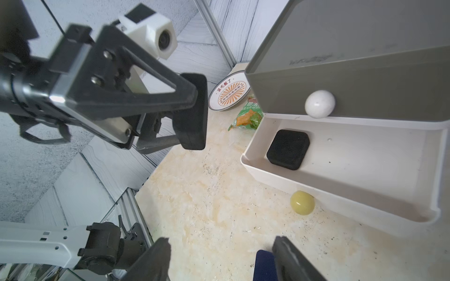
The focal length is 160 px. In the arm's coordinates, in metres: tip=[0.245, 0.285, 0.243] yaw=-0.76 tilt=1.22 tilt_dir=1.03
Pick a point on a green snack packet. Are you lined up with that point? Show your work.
Green snack packet: pixel (245, 116)
Going straight down, the gripper lands at: (299, 271)
Offset right in the image ≈ -0.036 m
Offset up in the image ≈ 0.320 m
Image right, in the arm's axes = (cos(yaw), sin(yaw)) = (cos(-0.76), sin(-0.76)) = (0.725, -0.689)
Image up, in the arm's axes = (-sin(yaw), cos(yaw)) = (0.689, 0.725)
Move = offset right · image right + offset up · image up = -0.036 · (0.725, -0.689) + 0.320 · (0.689, 0.725) = (0.194, 0.257) m
Goal = tip + move = (0.245, 0.285) + (0.194, 0.257) = (0.439, 0.542) m
Distance to move = √(0.194² + 0.257²) = 0.322 m
Lined up (within 0.02 m)? 0.322 ≥ 0.02, so no
